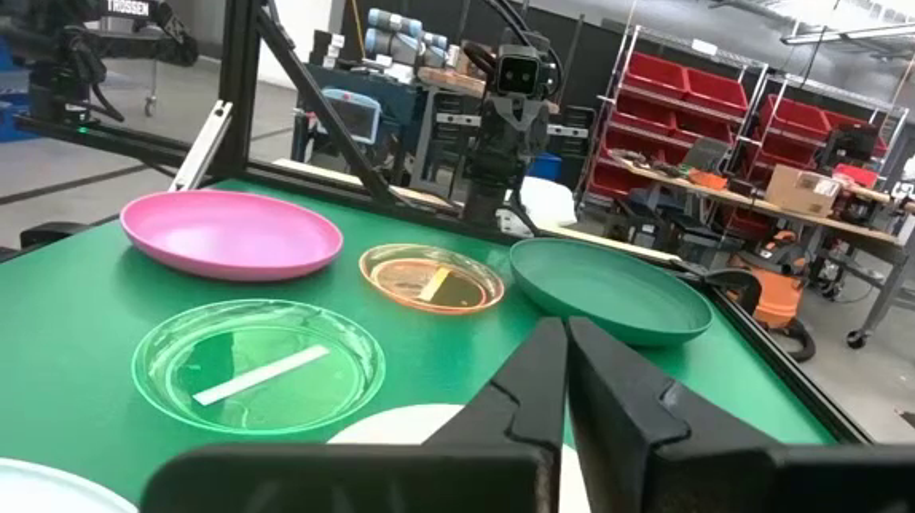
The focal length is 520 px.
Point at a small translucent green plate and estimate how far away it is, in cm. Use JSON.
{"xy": [260, 367], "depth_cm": 35.5}
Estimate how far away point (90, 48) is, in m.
0.67
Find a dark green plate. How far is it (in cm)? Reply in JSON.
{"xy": [579, 278], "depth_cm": 68.3}
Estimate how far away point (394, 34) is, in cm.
235.9
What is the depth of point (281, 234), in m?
0.55
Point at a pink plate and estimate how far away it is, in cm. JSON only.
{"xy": [231, 236], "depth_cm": 52.0}
